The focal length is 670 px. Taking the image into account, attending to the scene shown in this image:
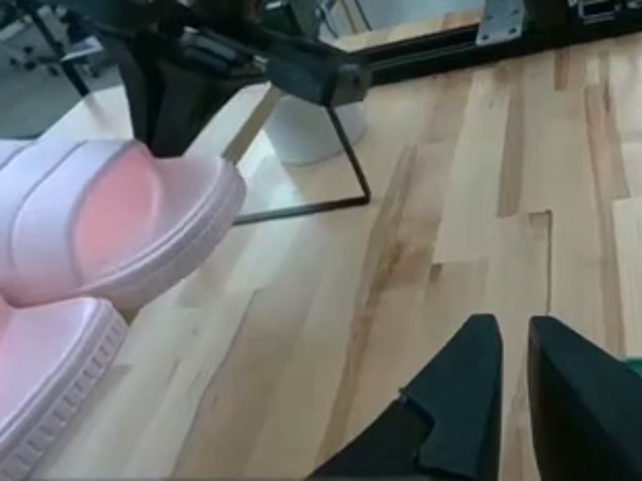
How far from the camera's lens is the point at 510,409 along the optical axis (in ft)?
1.219

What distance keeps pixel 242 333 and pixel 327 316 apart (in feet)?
0.217

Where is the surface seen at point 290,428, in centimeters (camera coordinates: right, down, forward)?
(-1.7, 11.5, 42.3)

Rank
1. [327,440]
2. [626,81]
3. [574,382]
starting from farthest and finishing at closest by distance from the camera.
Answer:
[626,81], [327,440], [574,382]

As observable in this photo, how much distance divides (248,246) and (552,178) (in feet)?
0.877

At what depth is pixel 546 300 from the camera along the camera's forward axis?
42.2 cm

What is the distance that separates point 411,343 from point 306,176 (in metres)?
0.271

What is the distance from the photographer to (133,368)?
52.9 centimetres

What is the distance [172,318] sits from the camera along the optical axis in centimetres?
56.2

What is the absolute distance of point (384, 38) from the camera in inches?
32.24

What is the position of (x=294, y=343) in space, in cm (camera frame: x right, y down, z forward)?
(-1.7, 7.2, 48.1)

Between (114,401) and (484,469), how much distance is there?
1.579 ft

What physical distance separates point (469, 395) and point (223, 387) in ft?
1.364

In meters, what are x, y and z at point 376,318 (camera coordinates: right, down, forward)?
(0.040, 0.055, 0.470)

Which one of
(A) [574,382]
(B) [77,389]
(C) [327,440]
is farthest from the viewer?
(C) [327,440]

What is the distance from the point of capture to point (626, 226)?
0.440 metres

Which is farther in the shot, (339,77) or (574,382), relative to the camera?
(339,77)

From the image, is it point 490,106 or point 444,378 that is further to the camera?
point 490,106

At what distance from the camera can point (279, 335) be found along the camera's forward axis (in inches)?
19.48

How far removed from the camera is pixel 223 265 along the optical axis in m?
0.596

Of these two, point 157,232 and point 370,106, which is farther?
point 370,106

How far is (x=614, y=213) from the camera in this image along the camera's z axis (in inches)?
17.90

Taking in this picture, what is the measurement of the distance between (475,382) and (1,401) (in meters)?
0.205
